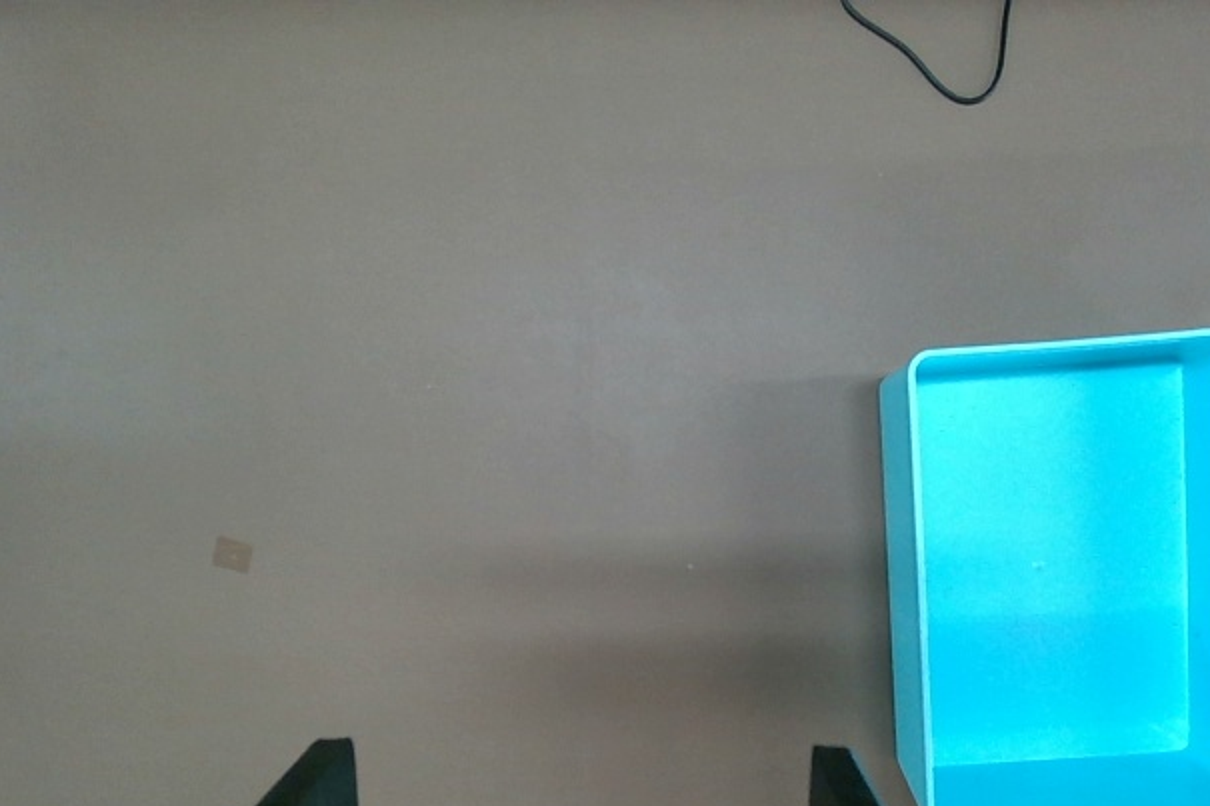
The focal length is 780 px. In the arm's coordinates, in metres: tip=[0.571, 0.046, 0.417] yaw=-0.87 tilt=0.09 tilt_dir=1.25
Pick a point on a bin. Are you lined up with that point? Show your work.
Bin: pixel (905, 603)
Going straight down, the gripper lands at: (646, 538)
Error right in the picture ≈ 0.177 m
Error up in the picture ≈ -0.041 m
Picture right, in the arm's axes = (cos(yaw), sin(yaw)) = (cos(-0.87), sin(-0.87)) = (0.645, -0.764)
Picture up, in the arm's axes = (-sin(yaw), cos(yaw)) = (0.764, 0.645)
Move = error right · picture right + error up · picture up = 0.177 · (0.645, -0.764) + (-0.041) · (0.764, 0.645) = (0.083, -0.162) m
New position = tip + move = (0.571, 0.046) + (0.083, -0.162) = (0.654, -0.116) m
Distance to move = √(0.083² + (-0.162)²) = 0.182 m
Lined up (within 0.02 m)? 0.182 ≥ 0.02, so no
